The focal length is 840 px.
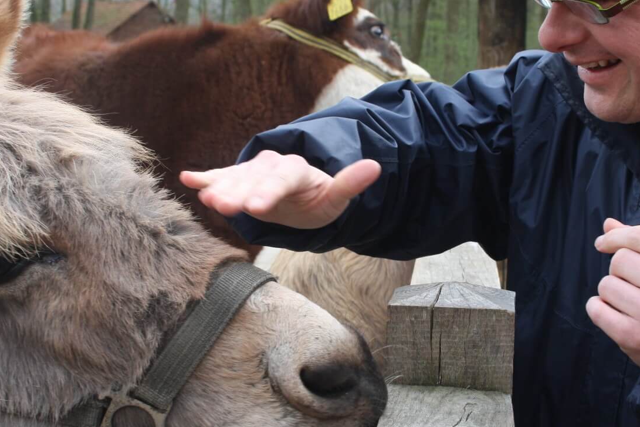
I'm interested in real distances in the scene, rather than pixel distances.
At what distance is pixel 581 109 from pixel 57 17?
23645mm

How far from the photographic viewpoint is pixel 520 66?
7.02 feet

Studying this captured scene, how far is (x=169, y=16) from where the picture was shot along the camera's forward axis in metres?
21.8

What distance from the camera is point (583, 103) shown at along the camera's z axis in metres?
1.87

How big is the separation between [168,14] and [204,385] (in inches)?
864

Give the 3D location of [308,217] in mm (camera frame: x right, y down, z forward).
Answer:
(-23, 7, 1760)

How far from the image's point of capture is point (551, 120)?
1982 mm

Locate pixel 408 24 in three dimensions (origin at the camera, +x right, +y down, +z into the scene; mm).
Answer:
(2017, -4301, 19220)

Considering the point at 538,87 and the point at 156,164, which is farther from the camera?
the point at 156,164

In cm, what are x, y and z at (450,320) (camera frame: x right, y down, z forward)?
(26, 21, 166)

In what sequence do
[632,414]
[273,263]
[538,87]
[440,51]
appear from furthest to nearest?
1. [440,51]
2. [273,263]
3. [538,87]
4. [632,414]

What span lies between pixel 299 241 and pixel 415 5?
689 inches

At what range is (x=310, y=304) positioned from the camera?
1787 mm

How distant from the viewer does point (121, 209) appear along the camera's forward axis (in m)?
1.77

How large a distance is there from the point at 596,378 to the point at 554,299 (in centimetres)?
21

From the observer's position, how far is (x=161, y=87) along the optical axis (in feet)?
17.1

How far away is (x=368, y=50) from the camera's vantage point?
5260 mm

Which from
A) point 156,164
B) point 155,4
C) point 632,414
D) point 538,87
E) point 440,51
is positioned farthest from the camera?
point 155,4

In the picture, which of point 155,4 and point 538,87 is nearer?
point 538,87

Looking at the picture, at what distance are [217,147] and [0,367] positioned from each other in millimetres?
3456

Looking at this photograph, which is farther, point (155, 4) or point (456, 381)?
point (155, 4)

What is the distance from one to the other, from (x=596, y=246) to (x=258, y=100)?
3857 mm

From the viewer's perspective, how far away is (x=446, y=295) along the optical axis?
177cm
